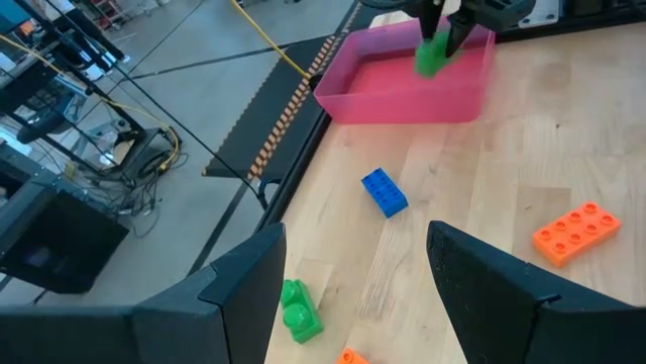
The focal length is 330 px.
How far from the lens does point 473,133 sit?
1.425 ft

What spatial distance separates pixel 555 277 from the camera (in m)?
0.067

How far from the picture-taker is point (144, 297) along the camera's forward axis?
5.731ft

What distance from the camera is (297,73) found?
2569 mm

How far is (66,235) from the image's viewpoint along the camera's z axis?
1901 mm

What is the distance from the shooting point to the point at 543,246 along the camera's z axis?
30.0 centimetres

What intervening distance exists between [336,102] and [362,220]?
0.201 m

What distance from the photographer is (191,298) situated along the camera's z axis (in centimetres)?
6.1

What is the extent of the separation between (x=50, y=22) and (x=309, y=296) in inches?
105.67

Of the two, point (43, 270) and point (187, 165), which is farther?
point (187, 165)

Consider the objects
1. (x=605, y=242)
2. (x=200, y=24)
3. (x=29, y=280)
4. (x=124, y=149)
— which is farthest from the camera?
(x=200, y=24)

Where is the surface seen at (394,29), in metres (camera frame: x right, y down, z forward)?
(0.121, -0.274, 0.575)

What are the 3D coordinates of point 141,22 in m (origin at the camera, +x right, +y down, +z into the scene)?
(-3.129, -2.761, 5.503)

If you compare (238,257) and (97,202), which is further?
(97,202)

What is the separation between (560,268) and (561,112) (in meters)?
0.206

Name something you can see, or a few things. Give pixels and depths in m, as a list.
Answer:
- green block (433, 55): 0.420 m

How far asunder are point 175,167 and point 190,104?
0.867 metres

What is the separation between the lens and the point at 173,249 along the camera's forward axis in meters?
1.897
